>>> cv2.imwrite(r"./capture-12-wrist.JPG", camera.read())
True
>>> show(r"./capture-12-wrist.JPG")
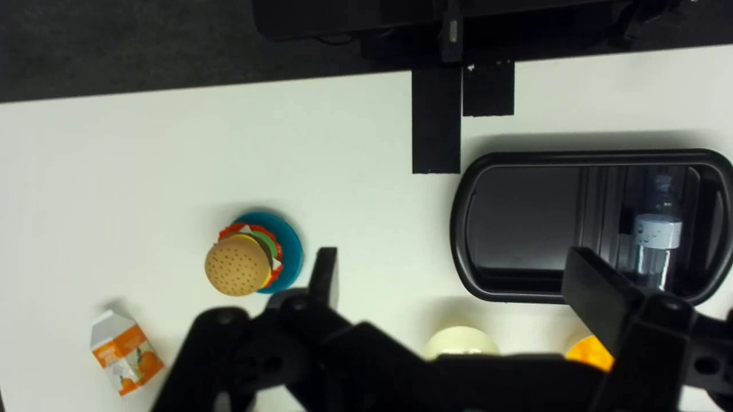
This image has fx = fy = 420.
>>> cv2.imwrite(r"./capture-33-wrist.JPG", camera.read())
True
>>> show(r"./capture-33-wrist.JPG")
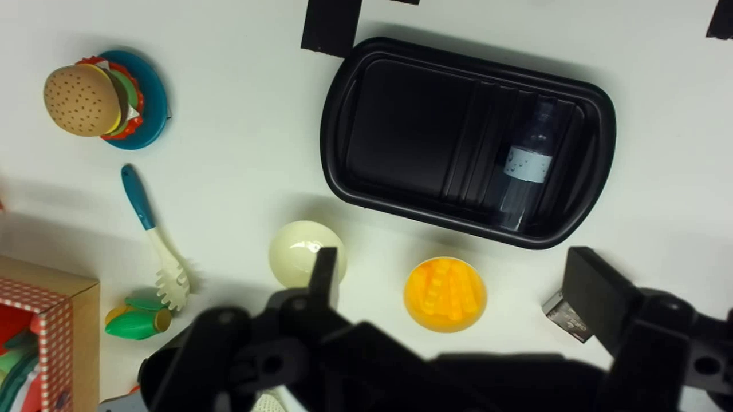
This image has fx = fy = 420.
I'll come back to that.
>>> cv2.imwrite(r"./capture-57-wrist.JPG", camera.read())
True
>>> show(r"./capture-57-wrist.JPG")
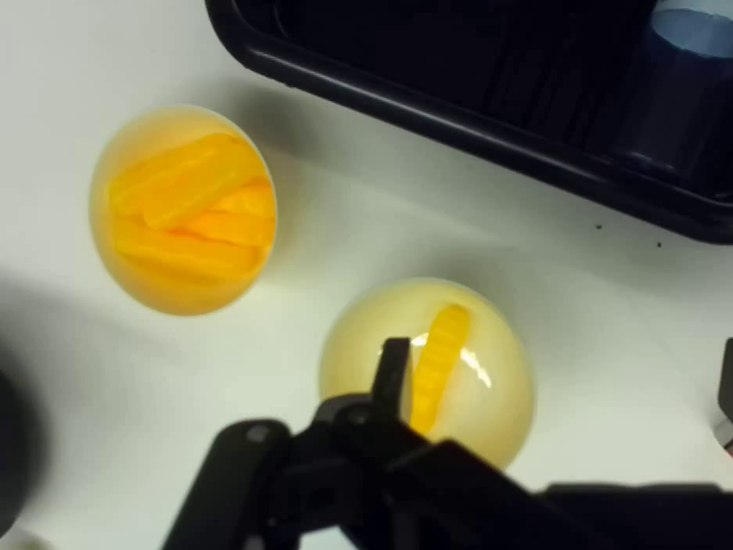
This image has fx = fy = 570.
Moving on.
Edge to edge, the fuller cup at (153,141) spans 7.6 cm.
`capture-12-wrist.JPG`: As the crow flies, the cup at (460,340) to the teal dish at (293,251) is 21.1 cm.
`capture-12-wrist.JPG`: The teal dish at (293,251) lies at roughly 48.3 cm from the camera.
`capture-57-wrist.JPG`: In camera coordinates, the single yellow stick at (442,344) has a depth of 21.8 cm.
